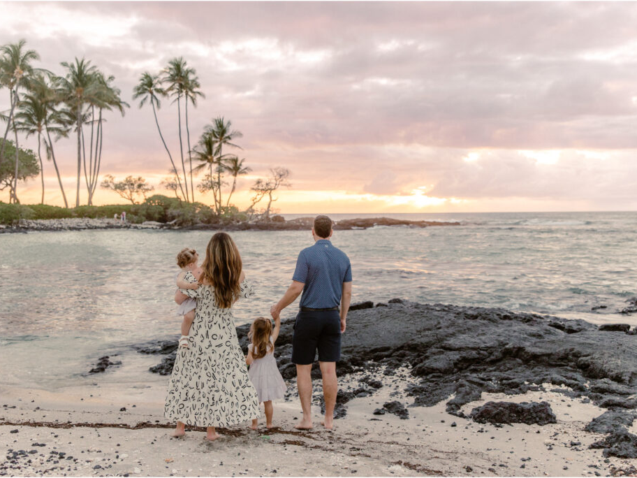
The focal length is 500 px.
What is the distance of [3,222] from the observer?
42491mm

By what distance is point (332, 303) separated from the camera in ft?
14.9

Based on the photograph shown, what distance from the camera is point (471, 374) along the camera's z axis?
627 cm

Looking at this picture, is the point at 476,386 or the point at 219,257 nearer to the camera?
the point at 219,257

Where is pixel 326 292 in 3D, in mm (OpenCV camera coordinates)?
(71, 482, 4508)

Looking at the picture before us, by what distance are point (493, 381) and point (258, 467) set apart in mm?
3496

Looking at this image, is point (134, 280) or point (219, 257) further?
point (134, 280)

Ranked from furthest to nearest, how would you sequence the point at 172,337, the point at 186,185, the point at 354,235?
the point at 186,185
the point at 354,235
the point at 172,337

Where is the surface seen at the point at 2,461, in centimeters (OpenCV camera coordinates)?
(-231, 163, 359)

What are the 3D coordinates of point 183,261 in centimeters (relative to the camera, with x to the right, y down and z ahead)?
(-112, 19, 411)

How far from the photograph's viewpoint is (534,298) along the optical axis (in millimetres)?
14217

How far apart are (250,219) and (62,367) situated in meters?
51.5

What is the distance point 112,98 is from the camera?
51.5m

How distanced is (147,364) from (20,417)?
2586mm

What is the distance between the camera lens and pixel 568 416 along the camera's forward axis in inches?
200

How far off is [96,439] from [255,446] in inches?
53.9

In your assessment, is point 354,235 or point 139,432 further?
point 354,235

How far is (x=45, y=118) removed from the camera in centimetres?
5214

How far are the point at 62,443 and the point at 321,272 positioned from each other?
2583 mm

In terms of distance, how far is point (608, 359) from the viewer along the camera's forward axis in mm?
6328

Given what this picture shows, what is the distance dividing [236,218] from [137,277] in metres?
40.2

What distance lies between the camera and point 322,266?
14.7ft

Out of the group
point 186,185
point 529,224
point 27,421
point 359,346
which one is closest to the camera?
point 27,421
